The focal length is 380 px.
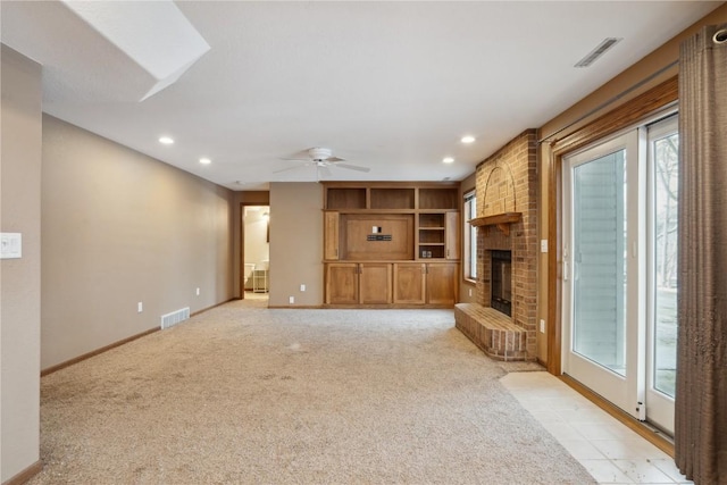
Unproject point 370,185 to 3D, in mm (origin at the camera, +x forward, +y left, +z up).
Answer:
(7082, -138, 1061)

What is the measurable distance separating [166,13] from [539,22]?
1850 millimetres

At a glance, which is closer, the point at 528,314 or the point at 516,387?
the point at 516,387

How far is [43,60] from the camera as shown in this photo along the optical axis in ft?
6.61

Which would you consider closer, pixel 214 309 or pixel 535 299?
pixel 535 299

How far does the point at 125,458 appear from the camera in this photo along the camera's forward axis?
6.81 ft

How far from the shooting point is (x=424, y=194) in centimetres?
741

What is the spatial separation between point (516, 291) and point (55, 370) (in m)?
4.52

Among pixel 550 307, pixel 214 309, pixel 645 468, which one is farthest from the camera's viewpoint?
pixel 214 309

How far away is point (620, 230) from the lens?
2.71m

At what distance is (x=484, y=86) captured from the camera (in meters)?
2.75

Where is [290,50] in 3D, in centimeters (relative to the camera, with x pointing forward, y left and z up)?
(221, 43, 112)

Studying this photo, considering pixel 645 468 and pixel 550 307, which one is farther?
pixel 550 307

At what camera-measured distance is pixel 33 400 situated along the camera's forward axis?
1.97m

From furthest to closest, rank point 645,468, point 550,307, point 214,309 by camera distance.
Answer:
point 214,309 > point 550,307 > point 645,468

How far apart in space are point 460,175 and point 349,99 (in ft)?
12.8

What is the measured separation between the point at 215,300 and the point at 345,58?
232 inches

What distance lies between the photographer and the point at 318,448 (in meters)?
2.18

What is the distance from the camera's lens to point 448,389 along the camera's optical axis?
121 inches

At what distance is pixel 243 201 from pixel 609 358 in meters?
6.98

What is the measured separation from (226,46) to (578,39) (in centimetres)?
198

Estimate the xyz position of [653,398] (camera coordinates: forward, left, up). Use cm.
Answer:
(236, -181, -97)

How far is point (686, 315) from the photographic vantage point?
71.7 inches
